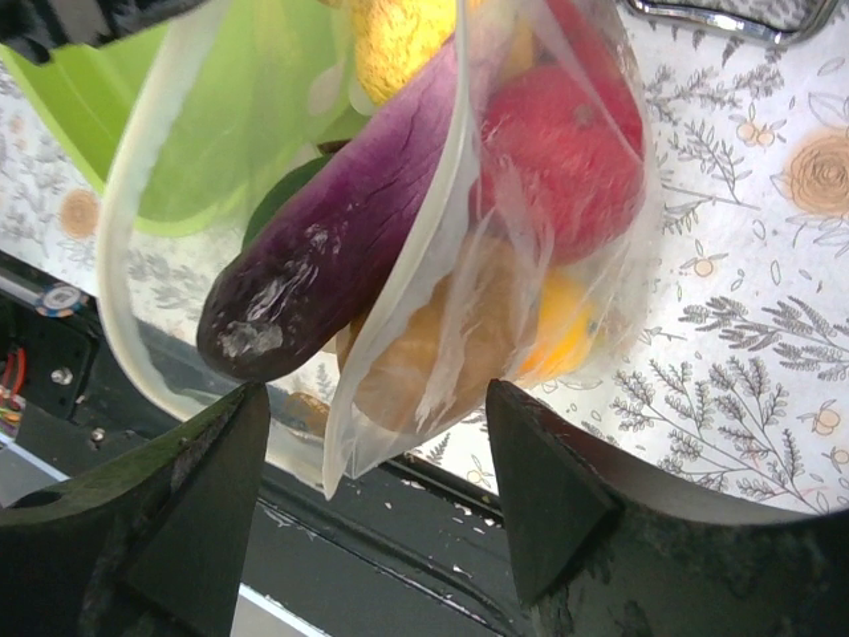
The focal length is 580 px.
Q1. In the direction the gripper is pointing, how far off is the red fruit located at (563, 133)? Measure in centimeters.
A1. roughly 7.6 centimeters

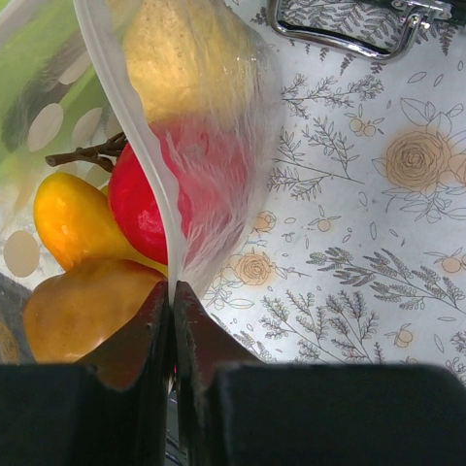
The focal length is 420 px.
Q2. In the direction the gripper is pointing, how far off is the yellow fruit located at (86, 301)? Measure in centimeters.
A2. roughly 2.3 centimeters

